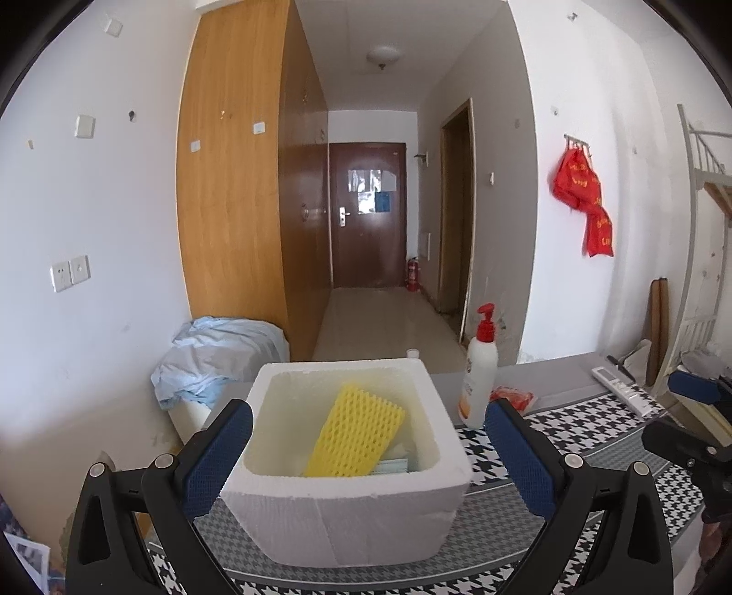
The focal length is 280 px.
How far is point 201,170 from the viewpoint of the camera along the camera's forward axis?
42.62 inches

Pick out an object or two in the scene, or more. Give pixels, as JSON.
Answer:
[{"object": "yellow foam net", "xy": [355, 435]}]

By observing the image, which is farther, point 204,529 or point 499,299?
point 499,299

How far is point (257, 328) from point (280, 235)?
46.0 centimetres

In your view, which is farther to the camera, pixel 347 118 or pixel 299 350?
pixel 347 118

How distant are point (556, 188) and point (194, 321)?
1.984 m

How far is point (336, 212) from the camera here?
11.526ft

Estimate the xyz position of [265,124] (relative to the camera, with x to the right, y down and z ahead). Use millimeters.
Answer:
(-485, -917, 1033)

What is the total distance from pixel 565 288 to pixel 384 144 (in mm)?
3000

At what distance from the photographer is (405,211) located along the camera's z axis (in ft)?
11.643

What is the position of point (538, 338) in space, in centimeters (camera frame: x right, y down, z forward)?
(97.0, 11.3, 138.9)

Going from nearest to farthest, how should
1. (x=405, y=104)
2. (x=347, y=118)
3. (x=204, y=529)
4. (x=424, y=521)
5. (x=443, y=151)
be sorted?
(x=424, y=521)
(x=204, y=529)
(x=443, y=151)
(x=405, y=104)
(x=347, y=118)

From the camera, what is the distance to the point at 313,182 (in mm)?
2153

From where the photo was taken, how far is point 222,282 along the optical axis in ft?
4.289

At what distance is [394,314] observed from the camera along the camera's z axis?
9.643ft

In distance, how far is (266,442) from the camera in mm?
218

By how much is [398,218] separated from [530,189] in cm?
254.6

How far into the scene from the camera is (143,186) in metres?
0.839
